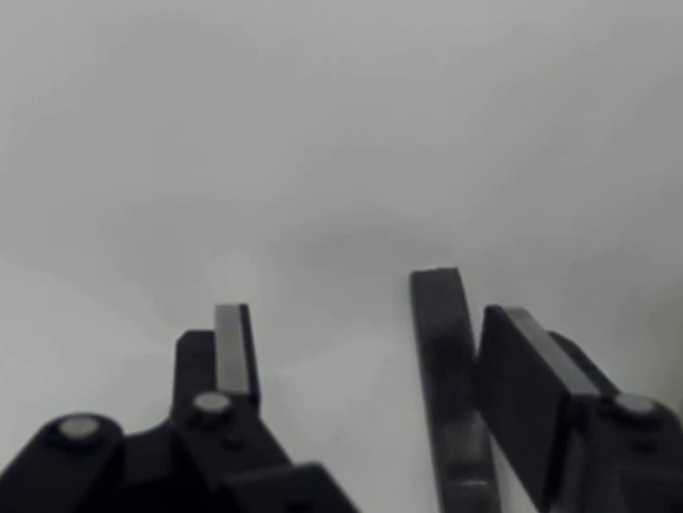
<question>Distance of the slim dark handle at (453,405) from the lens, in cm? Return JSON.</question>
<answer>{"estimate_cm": 17.8}</answer>
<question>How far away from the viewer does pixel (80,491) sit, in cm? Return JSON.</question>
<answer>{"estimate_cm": 10.1}</answer>
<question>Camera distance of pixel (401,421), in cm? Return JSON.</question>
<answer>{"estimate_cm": 17.8}</answer>
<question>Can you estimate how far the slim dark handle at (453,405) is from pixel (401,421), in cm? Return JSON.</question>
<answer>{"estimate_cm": 1.1}</answer>
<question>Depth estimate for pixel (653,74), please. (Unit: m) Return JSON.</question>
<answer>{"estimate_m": 0.194}</answer>
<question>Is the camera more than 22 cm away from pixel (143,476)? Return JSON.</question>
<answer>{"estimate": false}</answer>
